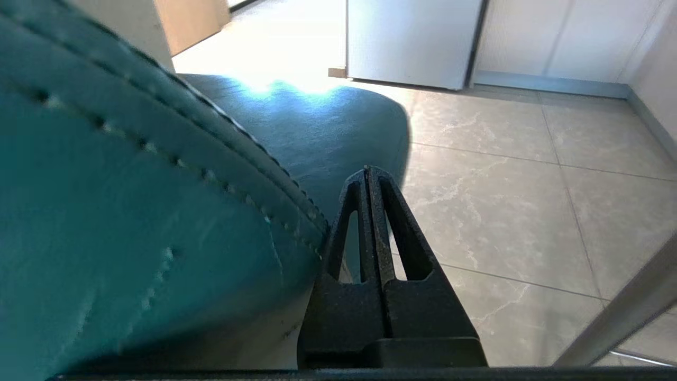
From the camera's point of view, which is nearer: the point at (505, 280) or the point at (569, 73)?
The point at (505, 280).
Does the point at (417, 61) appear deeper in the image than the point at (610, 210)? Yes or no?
Yes.
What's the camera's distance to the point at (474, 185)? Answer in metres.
1.24 m.
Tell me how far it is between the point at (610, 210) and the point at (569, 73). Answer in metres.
0.87 m.
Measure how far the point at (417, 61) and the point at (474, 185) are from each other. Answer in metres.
0.82 m.
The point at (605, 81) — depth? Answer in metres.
1.65 m.
